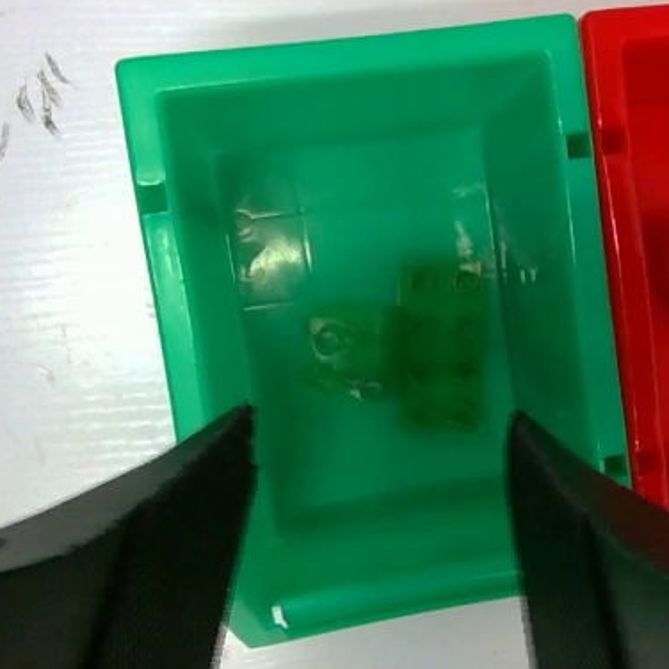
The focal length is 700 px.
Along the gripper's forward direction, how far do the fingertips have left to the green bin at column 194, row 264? 5.2 centimeters
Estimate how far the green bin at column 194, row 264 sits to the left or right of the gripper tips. Left 5.1 centimeters
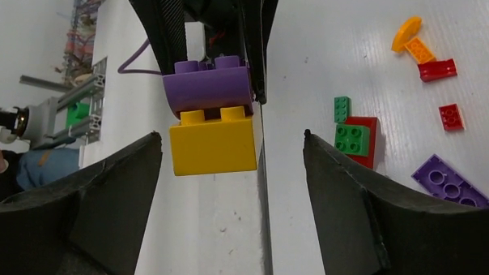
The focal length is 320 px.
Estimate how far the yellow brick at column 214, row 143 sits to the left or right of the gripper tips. Left 0.5 centimeters
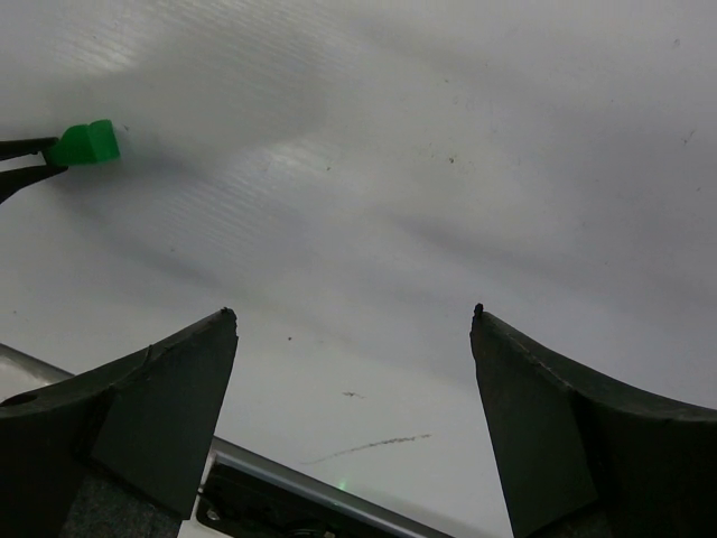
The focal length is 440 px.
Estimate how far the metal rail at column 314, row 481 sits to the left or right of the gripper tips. Left 3.4 centimeters
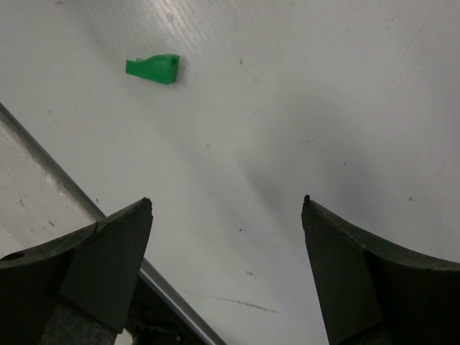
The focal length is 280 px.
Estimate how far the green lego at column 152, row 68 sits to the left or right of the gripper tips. Left 5.3 centimeters
